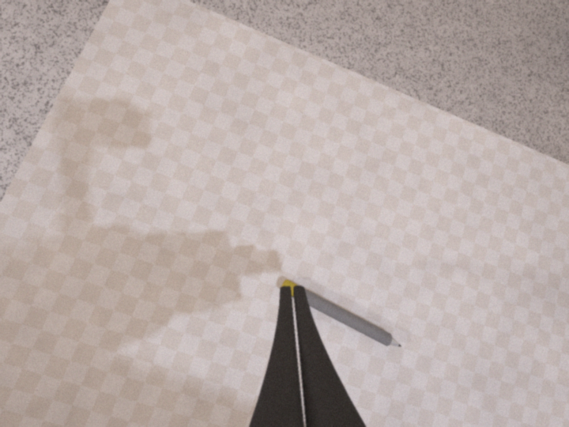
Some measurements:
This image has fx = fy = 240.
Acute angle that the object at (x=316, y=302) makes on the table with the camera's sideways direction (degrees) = 28
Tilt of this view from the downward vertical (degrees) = 9
